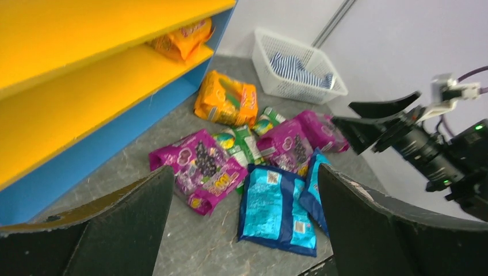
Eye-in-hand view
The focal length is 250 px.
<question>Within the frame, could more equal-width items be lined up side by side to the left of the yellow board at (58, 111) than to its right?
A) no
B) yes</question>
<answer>A</answer>
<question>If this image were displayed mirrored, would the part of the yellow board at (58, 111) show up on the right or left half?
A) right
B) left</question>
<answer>A</answer>
